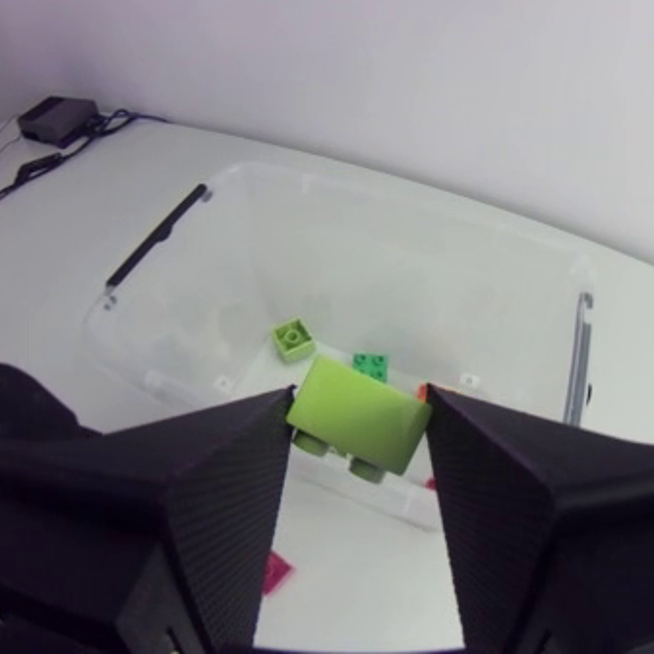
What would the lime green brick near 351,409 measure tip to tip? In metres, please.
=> roughly 0.030 m
